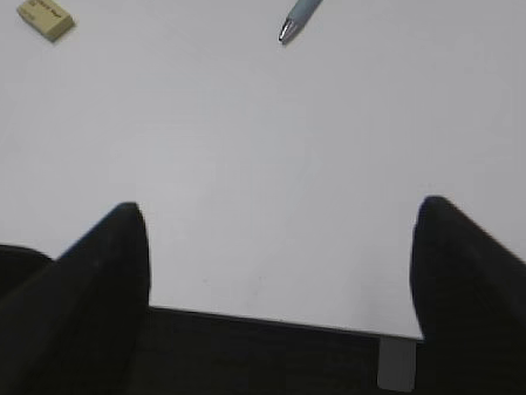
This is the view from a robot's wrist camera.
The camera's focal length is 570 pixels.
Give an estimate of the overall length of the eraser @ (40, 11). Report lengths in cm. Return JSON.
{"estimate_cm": 3.3}

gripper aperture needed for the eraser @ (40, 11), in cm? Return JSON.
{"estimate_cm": 2.1}

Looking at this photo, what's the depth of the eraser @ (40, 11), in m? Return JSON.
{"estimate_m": 0.388}

